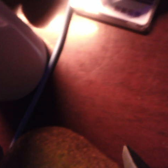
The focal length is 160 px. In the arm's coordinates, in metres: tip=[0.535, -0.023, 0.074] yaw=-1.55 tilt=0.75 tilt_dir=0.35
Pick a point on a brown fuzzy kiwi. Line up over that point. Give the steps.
Brown fuzzy kiwi: at (64, 148)
Spot straight below the gripper: (68, 144)
Gap right in the image ≈ -0.002 m
Gap up in the image ≈ -0.002 m
Image right, in the arm's axes = (cos(yaw), sin(yaw)) = (cos(-1.55), sin(-1.55)) = (0.021, -1.000)
Image up, in the arm's axes = (-sin(yaw), cos(yaw)) = (1.000, 0.021)
Move = gap right · image right + gap up · image up = -0.002 · (0.021, -1.000) + (-0.002) · (1.000, 0.021) = (-0.002, 0.002) m
Goal = tip + move = (0.535, -0.023) + (-0.002, 0.002) = (0.533, -0.021) m
Distance to move = √((-0.002)² + 0.002²) = 0.003 m
Lined up already (within 0.02 m)? 0.003 < 0.02, so yes
